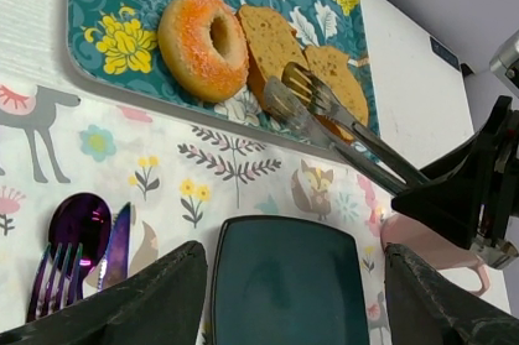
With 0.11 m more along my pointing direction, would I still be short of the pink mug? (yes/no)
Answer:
yes
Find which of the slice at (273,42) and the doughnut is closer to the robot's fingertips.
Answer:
the doughnut
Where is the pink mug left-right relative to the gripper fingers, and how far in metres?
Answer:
right by 0.144 m
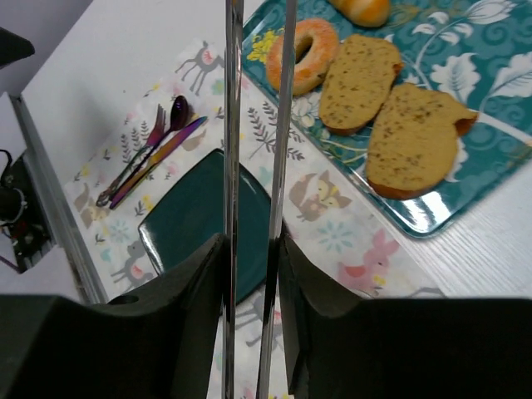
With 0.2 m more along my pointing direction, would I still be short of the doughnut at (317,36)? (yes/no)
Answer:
yes
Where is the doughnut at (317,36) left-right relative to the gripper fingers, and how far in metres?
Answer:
right by 0.064 m
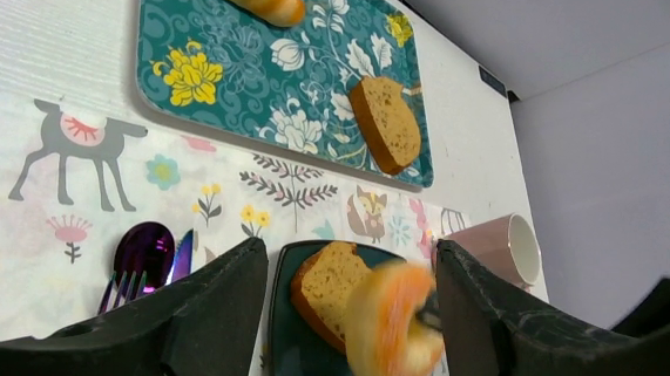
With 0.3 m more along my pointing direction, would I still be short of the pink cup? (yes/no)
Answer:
no
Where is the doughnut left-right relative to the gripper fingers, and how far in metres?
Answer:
right by 0.023 m
